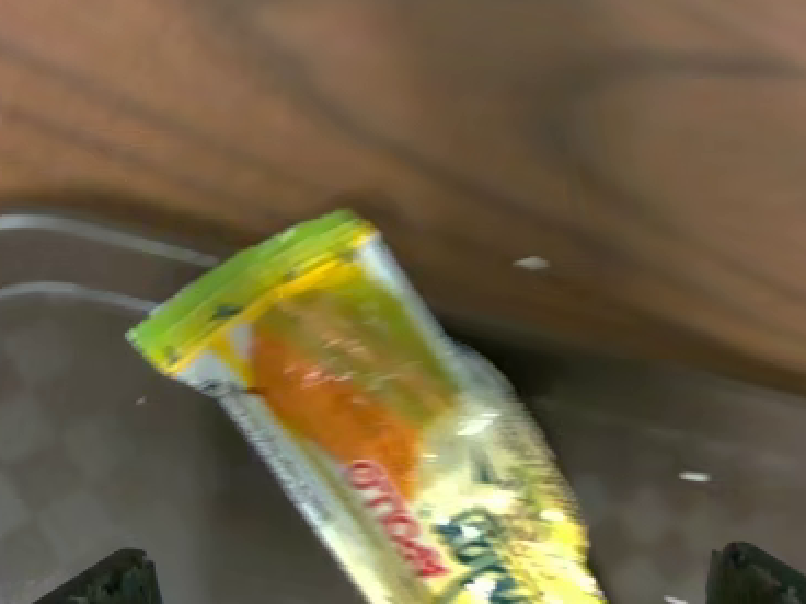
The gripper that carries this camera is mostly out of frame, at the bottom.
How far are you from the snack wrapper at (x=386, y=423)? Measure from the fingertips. 6.7 cm
